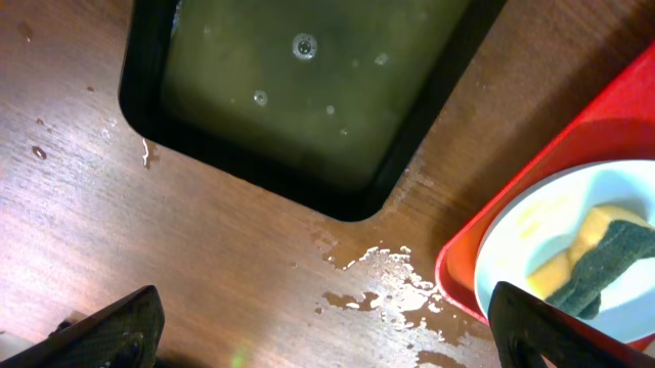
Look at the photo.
1. Tell me whether the white plate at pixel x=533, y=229 is left or right of the end effector. Reply in plain English.
Right, no doubt.
2. need to line the fingers up with the sponge, which way, left or right? Reply in plain English.
Looks like right.
3. What's the camera depth reading for the white plate? Reply in plain English.
The camera is 27.4 centimetres from the white plate.
